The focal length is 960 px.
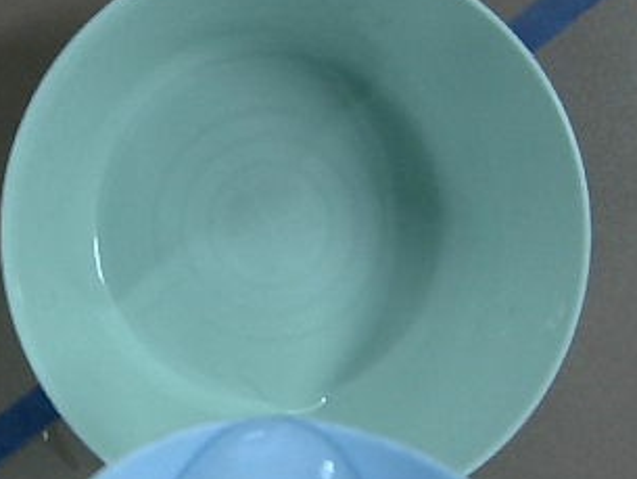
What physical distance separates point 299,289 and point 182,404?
39 millimetres

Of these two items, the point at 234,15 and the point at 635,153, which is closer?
the point at 234,15

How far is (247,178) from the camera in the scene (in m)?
0.233

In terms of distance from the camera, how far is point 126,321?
0.227 meters

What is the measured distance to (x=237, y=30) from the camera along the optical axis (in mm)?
218

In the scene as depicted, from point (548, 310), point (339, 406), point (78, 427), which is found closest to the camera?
point (78, 427)

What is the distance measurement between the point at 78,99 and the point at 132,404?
7.0 centimetres

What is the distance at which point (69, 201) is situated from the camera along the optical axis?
8.48 inches

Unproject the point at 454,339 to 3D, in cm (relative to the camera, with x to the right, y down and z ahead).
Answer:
(3.1, 2.3, 23.0)

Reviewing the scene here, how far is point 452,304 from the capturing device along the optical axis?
234 mm

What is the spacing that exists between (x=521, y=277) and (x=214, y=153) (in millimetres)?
76

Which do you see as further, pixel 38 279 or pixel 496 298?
pixel 496 298

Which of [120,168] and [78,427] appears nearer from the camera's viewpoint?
[78,427]

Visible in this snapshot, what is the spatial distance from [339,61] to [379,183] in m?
0.031

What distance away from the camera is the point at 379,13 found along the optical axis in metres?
0.211

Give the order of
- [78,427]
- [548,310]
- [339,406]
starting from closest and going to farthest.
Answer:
[78,427], [548,310], [339,406]

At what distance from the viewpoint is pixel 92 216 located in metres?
0.223

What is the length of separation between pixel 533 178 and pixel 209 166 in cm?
7.4

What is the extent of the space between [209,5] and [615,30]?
108 mm

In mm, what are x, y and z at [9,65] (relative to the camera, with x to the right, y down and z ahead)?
(-75, -42, 226)

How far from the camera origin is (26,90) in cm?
22.7

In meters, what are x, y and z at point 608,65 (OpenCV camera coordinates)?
(0.072, -0.044, 0.253)

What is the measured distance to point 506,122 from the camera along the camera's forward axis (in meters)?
0.215
